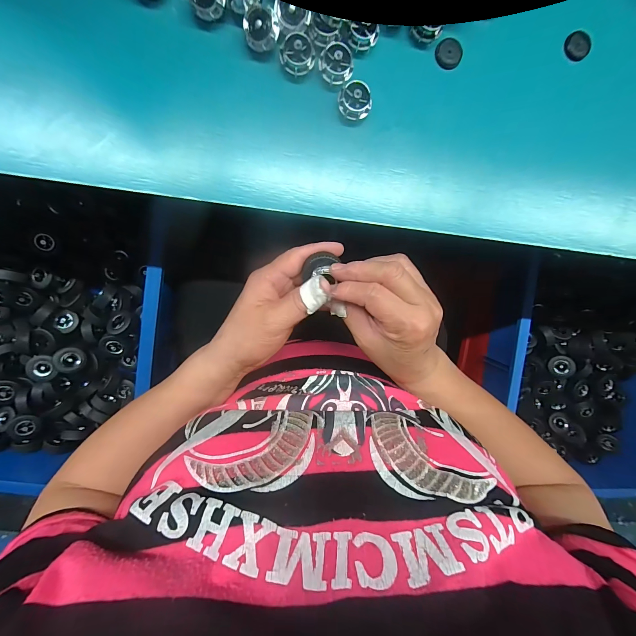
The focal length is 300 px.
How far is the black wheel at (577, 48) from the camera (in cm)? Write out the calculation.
Opposite edges: (577, 30), (577, 62)
Physical size ≈ 2.7 cm
Size in pixels = 62 - 30 = 32 px
Distance from the camera = focal length × physical size / size in pixels = 300 × 2.7 / 32 = 25.3 cm
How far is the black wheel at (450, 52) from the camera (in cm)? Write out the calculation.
Opposite edges: (448, 37), (448, 70)
Physical size ≈ 2.6 cm
Size in pixels = 70 - 37 = 33 px
Distance from the camera = focal length × physical size / size in pixels = 300 × 2.6 / 33 = 23.6 cm
